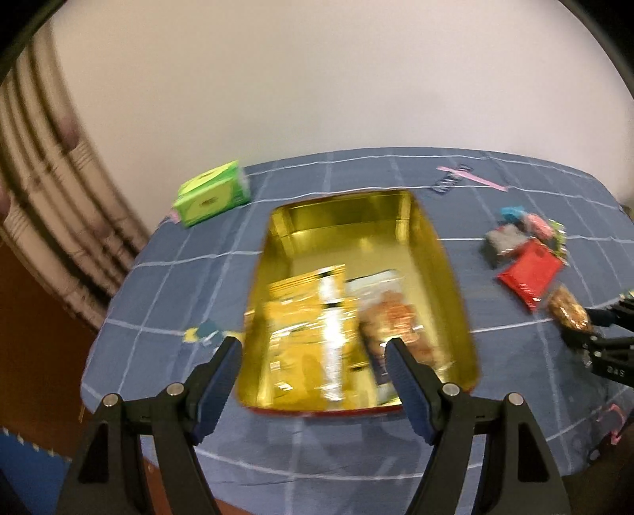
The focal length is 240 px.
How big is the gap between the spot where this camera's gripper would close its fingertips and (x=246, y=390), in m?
0.084

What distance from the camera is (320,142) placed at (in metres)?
0.488

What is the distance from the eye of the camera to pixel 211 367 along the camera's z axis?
0.082 m

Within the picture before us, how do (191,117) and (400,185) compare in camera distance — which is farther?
(191,117)

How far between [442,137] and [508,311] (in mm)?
419

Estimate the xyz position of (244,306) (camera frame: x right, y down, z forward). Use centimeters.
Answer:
(-7.8, 3.9, 26.9)

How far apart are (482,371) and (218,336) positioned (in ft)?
0.881

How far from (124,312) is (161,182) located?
0.477 m

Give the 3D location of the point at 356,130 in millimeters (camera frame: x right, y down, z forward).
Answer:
(93, -307, 453)

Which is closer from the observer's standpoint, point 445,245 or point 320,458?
point 320,458

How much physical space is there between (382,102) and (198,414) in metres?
0.550

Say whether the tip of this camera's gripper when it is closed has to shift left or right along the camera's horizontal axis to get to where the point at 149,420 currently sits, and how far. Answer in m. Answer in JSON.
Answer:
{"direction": "left", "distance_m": 0.054}

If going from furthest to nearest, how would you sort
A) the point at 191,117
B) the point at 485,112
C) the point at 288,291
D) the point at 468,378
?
the point at 191,117, the point at 485,112, the point at 288,291, the point at 468,378

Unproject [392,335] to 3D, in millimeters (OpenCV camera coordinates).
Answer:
(60, 47, 172)

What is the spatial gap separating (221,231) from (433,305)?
0.330 m

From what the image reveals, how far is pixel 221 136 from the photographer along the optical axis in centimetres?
49.4

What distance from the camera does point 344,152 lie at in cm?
48.3

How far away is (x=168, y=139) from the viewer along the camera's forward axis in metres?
0.498

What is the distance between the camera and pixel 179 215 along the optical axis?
0.397 m

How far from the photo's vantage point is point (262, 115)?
17.72 inches

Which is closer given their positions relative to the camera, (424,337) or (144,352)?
(424,337)

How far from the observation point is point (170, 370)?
0.755ft

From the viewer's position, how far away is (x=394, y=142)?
45.7 cm

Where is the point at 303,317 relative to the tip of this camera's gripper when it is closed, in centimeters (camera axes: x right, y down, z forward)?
(-0.7, 0.1, 6.1)

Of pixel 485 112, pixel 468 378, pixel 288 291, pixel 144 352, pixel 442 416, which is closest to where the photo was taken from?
pixel 442 416

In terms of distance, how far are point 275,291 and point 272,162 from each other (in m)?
0.404

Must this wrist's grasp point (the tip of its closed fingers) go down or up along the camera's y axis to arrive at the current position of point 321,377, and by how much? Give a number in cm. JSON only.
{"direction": "down", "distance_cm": 4.5}
